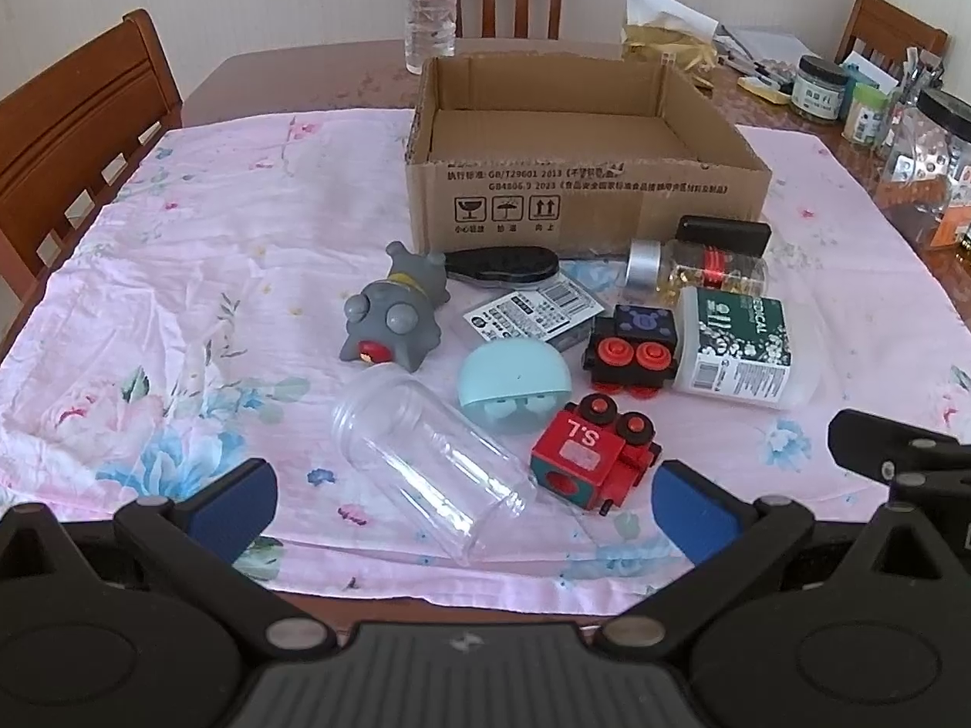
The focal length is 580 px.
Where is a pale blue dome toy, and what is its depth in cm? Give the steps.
Position in the image: (515, 385)
Opposite edges: (456, 385), (571, 385)
Apparent span = 571 - 456 = 115 px
Actual span ≈ 5.9 cm
Distance from the camera = focal length · actual span / apparent span = 580 · 5.9 / 115 = 29.8 cm
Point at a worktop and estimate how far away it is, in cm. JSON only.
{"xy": [288, 76], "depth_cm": 69.1}
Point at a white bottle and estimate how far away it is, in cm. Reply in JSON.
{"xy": [743, 346], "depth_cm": 28.4}
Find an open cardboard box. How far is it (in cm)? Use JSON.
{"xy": [584, 188], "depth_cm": 35.7}
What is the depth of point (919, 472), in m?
0.10
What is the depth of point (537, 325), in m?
0.34
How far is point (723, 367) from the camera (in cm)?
28.6
